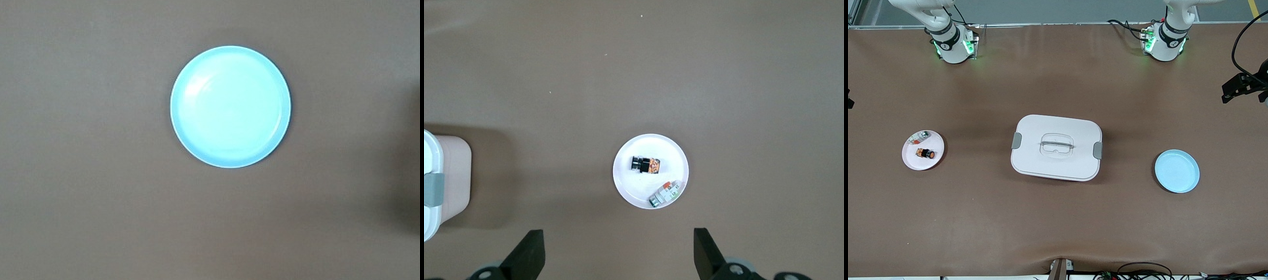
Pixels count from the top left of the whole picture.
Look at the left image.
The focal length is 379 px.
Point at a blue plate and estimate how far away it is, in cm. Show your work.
Location: (231, 105)
Endpoints: (230, 46), (230, 168)
Span in pixels = 168 - 46 = 122 px
Actual span ≈ 18.6 cm
Distance = focal length * actual span / span in pixels = 379 * 18.6 / 122 = 57.8 cm
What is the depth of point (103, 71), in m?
0.597
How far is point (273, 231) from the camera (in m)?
0.631
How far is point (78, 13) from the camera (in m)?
0.584
